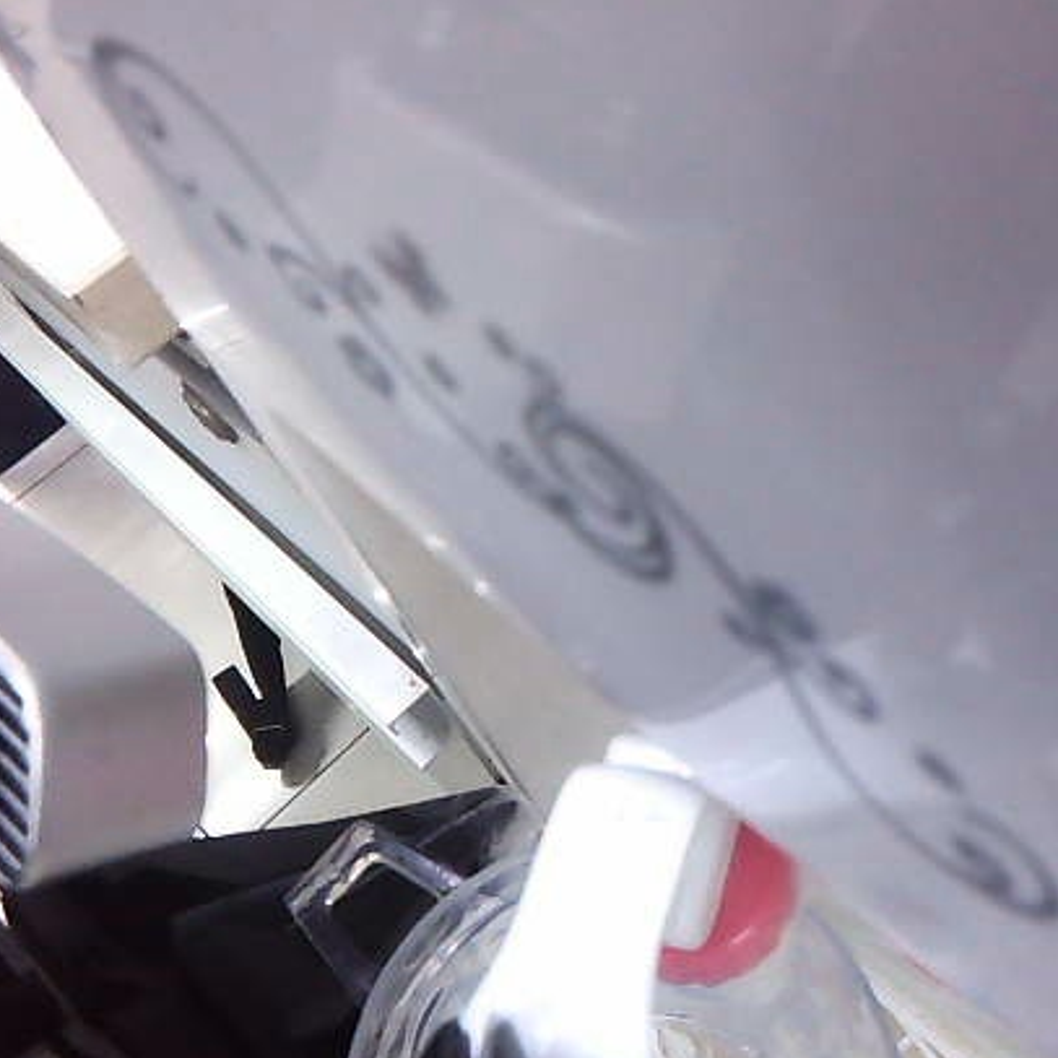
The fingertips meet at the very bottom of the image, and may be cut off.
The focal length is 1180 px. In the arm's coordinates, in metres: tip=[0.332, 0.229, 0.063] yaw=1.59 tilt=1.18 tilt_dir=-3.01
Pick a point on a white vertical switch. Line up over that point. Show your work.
White vertical switch: at (601, 950)
Going straight down, the gripper lands at: (477, 1036)
Gap right in the image ≈ 0.010 m
Gap up in the image ≈ 0.007 m
Image right, in the arm's axes = (cos(yaw), sin(yaw)) = (cos(1.59), sin(1.59)) = (-0.019, 1.000)
Image up, in the arm's axes = (-sin(yaw), cos(yaw)) = (-1.000, -0.019)
Move = gap right × image right + gap up × image up = 0.010 × (-0.019, 1.000) + 0.007 × (-1.000, -0.019) = (-0.007, 0.010) m
New position = tip + move = (0.332, 0.229) + (-0.007, 0.010) = (0.325, 0.239) m
Length of the move = √((-0.007)² + 0.010²) = 0.012 m
Lined up already (within 0.02 m)? 0.012 < 0.02, so yes
